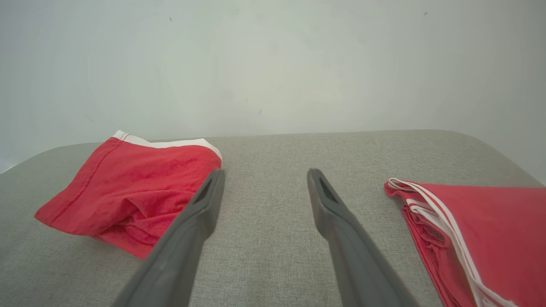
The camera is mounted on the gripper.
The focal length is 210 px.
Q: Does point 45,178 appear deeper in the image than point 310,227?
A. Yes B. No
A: A
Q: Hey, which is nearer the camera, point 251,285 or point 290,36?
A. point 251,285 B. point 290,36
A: A
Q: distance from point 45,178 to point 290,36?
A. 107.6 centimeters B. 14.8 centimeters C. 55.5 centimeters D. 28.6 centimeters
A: C
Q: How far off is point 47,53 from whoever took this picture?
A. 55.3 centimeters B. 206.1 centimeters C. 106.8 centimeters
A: A
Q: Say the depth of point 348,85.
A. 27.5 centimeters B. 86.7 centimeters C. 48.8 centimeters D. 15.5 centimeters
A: C
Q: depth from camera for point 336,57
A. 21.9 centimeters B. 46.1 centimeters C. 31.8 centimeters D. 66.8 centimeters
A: B
